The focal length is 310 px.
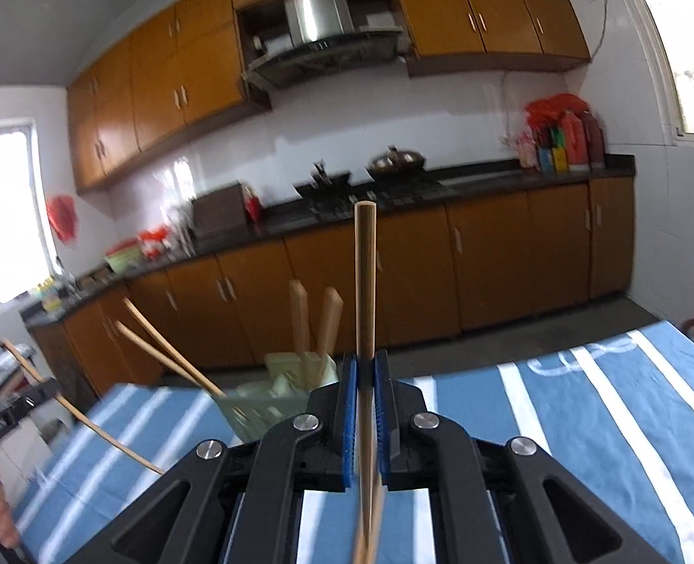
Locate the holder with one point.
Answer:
[275,394]

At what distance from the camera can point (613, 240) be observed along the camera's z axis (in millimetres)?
1220

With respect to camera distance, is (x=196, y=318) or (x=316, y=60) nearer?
(x=316, y=60)

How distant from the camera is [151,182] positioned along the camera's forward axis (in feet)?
6.463

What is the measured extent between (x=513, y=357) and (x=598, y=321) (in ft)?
1.922

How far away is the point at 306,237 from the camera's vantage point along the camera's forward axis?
55.56 inches

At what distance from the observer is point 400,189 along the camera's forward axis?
154.1 centimetres

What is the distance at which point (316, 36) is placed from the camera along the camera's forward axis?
1.276 meters

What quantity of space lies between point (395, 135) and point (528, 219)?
3.030ft

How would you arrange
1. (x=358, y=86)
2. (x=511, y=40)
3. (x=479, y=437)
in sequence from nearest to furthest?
(x=479, y=437) < (x=511, y=40) < (x=358, y=86)

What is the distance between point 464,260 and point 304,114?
1.287m

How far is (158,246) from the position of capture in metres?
1.952

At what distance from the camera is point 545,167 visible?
149.8 cm

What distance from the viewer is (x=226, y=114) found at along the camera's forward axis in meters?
1.516

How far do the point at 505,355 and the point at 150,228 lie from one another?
2.541 m

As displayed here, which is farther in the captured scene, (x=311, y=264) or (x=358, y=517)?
(x=311, y=264)

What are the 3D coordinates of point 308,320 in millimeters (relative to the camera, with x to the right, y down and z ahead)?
(-195, 191, 1558)

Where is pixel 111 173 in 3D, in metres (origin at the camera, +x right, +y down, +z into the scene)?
(-1.663, -0.747, 1.634)
